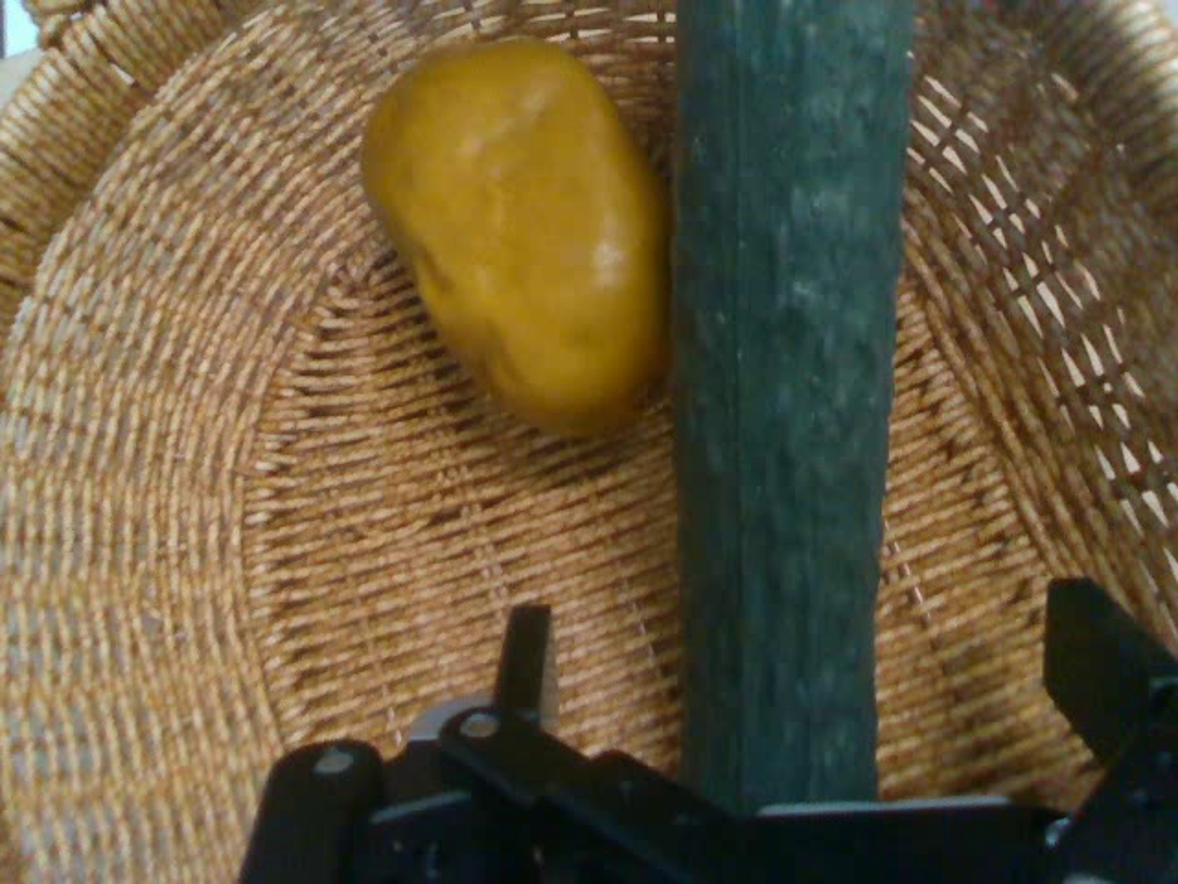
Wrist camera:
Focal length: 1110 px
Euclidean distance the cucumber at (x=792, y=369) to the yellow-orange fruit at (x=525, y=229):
6 cm.
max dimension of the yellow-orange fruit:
9 cm.
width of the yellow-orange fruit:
5 cm.
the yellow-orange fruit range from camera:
21 cm.
